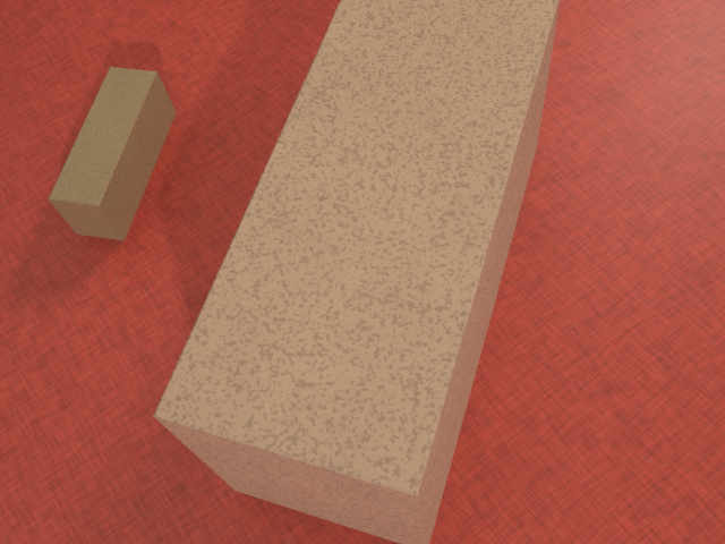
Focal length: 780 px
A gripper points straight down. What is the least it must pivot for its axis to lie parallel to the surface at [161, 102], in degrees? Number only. 0
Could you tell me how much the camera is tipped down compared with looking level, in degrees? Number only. 61
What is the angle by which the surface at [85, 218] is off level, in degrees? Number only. 90
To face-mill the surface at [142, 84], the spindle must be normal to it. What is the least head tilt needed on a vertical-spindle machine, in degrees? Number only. 1
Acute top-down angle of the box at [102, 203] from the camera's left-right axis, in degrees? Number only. 78
